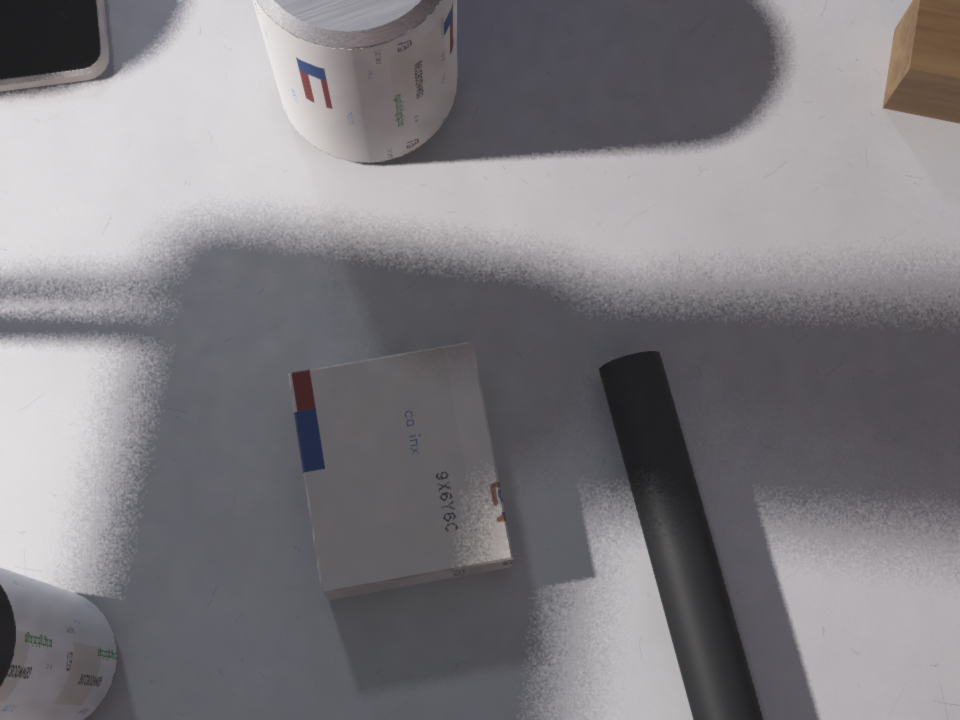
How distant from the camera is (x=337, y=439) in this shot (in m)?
0.528

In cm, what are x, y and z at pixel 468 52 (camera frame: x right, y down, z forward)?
(-0.5, -13.0, 59.9)

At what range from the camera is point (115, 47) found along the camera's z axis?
597 millimetres

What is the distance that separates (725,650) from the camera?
51.4 centimetres

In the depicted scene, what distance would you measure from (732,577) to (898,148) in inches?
7.62

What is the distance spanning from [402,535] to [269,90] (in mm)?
201

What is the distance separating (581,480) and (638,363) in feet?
0.171

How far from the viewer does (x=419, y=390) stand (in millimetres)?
533

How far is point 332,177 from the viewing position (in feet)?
1.916

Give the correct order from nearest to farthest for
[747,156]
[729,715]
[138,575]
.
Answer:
[729,715], [138,575], [747,156]

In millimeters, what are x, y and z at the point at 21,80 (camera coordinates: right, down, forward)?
(-189, -115, 585)

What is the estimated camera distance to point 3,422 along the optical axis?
1.826ft

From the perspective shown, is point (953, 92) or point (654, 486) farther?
point (953, 92)

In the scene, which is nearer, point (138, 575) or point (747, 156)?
point (138, 575)

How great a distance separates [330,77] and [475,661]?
223mm

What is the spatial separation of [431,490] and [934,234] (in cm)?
23.4

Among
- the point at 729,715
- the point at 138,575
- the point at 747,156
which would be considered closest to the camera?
the point at 729,715

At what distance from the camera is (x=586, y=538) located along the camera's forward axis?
0.548 m

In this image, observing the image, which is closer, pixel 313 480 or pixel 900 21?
pixel 313 480

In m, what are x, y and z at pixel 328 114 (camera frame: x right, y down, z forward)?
(-0.058, -0.093, 0.540)

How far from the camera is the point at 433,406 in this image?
531mm

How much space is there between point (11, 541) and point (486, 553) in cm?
18.4

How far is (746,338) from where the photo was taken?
0.569 metres
